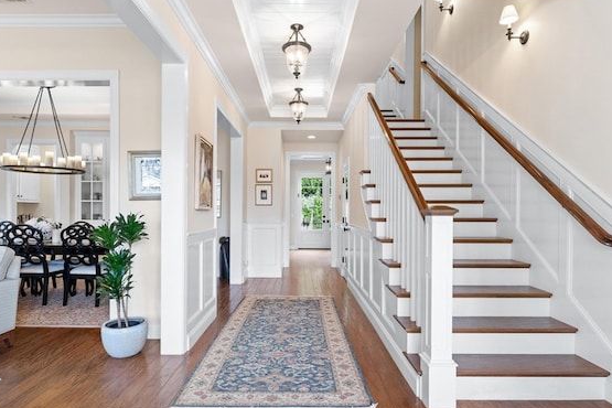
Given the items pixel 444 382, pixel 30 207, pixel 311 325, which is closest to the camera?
pixel 444 382

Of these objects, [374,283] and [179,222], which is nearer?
[179,222]

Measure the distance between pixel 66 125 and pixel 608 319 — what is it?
8.05 m

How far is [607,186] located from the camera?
241 centimetres

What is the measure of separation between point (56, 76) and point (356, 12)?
8.98ft

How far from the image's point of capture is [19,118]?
6716 mm

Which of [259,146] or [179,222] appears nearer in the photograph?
[179,222]

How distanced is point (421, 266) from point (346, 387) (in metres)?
0.95

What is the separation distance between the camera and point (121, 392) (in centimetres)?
246

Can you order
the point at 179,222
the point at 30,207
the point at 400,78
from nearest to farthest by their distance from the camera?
the point at 179,222, the point at 400,78, the point at 30,207

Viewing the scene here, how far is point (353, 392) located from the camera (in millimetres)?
2456

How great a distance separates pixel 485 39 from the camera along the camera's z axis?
3891mm

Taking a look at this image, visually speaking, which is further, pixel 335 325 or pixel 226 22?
pixel 335 325

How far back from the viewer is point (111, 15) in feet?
11.2

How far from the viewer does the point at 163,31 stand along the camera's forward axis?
270cm

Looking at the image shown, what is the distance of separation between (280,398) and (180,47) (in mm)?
2692

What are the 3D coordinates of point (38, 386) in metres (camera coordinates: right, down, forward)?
(-1.81, 1.23, 2.54)

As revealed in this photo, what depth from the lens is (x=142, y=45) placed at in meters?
3.53

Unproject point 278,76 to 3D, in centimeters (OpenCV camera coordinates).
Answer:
(-38, -175, 525)

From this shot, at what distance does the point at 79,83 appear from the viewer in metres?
3.58

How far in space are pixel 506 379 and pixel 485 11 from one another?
3442 millimetres

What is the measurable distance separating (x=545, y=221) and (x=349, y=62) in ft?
7.98

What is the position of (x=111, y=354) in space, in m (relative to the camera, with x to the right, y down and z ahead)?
(-1.55, 1.20, 3.02)
